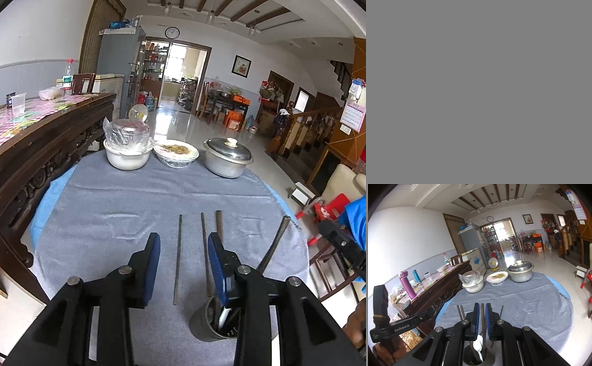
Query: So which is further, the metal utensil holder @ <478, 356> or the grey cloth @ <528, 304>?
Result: The grey cloth is more distant.
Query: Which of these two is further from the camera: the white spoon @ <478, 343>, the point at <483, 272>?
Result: the point at <483, 272>
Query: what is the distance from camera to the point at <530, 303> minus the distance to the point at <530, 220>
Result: Looks like -104.9 inches.
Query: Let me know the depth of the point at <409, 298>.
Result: I'd say 20.0 inches.
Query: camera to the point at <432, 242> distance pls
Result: The camera is 65.9 inches from the point at <432, 242>.
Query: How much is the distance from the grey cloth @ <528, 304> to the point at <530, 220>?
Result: Approximately 192.8 inches.
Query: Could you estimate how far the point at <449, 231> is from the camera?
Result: The depth is 91.5 inches.
